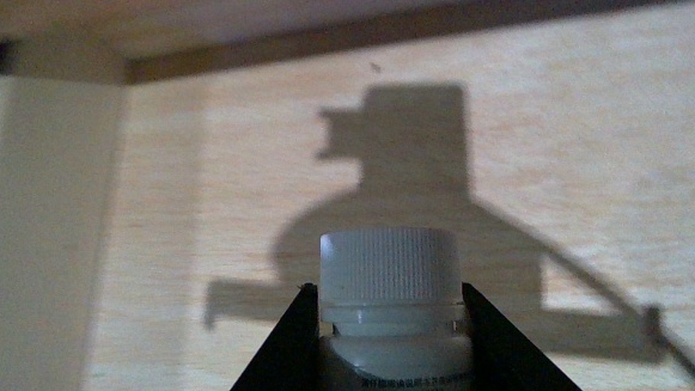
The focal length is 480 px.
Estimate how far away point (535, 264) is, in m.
0.158
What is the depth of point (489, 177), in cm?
16.8
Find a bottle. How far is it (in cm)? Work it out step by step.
Pixel: (396, 382)
Opposite edges: (319, 352), (470, 352)
Apparent size = 470 − 319 = 151 px
Actual size ≈ 2.6 cm
Distance = focal length × actual size ÷ apparent size = 480 × 2.6 ÷ 151 = 8.3 cm
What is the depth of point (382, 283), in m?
0.084
